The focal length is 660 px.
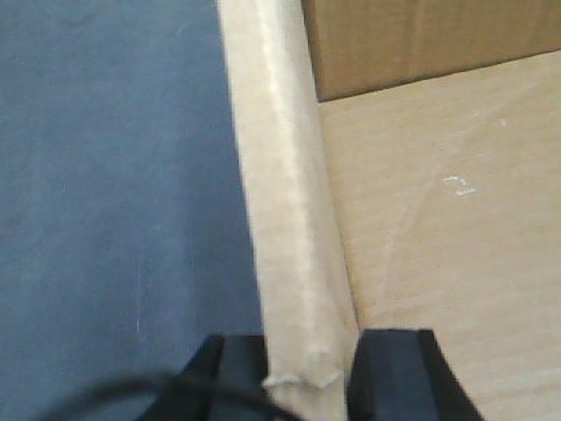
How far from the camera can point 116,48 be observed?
674 millimetres

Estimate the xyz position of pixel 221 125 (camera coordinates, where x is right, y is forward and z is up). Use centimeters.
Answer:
(-5.3, 59.9, 7.7)

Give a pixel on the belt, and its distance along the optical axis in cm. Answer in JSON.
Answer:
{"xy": [56, 160], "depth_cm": 60.2}

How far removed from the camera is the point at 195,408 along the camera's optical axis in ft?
0.279

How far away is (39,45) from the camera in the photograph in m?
0.688

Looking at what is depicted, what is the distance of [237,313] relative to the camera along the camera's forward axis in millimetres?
483

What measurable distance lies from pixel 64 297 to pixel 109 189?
0.104 m

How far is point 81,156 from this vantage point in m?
0.603

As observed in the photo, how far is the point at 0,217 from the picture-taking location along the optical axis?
1.886 feet

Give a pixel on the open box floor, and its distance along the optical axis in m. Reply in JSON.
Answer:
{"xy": [535, 268], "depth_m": 0.286}

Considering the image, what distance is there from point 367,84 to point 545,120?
0.287ft

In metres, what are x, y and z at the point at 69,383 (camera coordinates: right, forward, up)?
(-0.149, 0.483, -0.122)

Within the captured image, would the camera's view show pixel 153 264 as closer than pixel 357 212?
No

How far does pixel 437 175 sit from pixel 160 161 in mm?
337

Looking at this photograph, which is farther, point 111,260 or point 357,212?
point 111,260

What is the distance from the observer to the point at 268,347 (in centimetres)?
9.4

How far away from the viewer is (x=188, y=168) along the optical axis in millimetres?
580

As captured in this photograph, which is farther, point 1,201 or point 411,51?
point 1,201

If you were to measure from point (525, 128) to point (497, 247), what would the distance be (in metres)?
0.064
